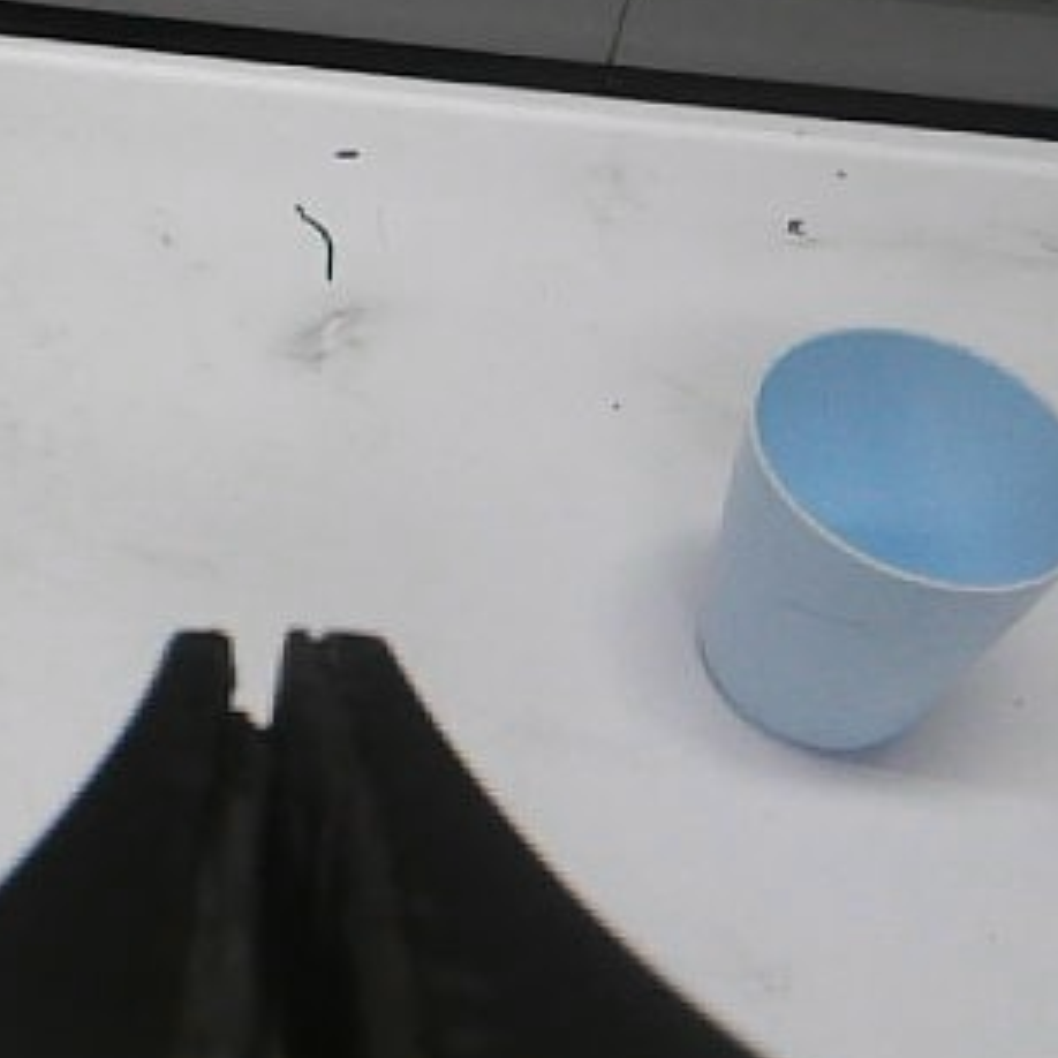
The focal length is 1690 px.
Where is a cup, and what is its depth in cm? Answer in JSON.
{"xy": [911, 496], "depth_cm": 42.8}
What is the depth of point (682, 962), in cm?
37.6
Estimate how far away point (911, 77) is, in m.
0.589
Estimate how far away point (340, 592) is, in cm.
43.5
